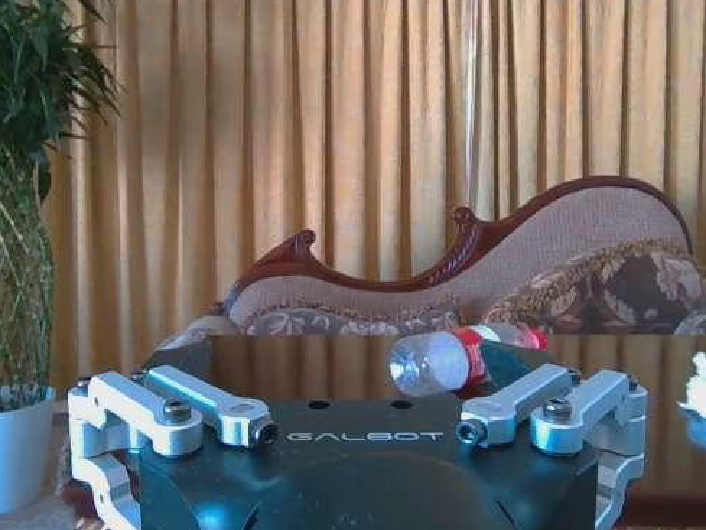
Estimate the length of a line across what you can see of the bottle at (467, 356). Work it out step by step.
Real size ≈ 6.0 cm
Opposite edges: (463, 328), (472, 385)
Size in pixels = √((472 - 463)² + (385 - 328)²) = 58 px
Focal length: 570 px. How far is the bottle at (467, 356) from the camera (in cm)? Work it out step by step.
Depth = focal length × real size / size in pixels = 570 × 6.0 / 58 = 59.0 cm
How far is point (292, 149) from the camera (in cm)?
253.6
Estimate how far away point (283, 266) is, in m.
2.003
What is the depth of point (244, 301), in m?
1.970
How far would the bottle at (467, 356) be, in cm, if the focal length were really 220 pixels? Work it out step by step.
Depth = focal length × real size / size in pixels = 220 × 6.0 / 58 = 22.8 cm
